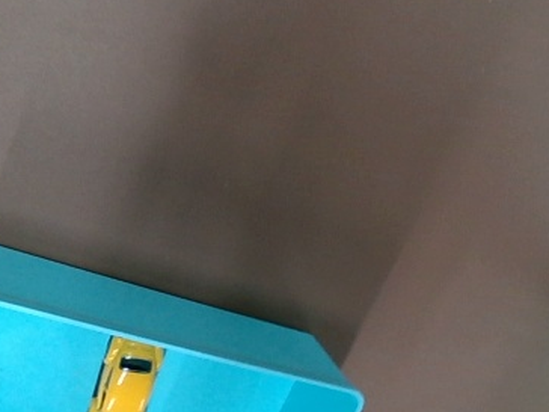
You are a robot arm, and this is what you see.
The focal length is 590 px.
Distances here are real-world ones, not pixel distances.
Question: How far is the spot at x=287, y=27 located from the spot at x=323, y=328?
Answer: roughly 10.7 in

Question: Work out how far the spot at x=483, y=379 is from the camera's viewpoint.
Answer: roughly 24.2 in

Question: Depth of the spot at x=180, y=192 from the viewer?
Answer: roughly 18.7 in

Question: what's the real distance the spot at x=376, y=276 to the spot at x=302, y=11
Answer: roughly 9.6 in

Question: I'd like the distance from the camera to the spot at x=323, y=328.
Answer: roughly 21.5 in

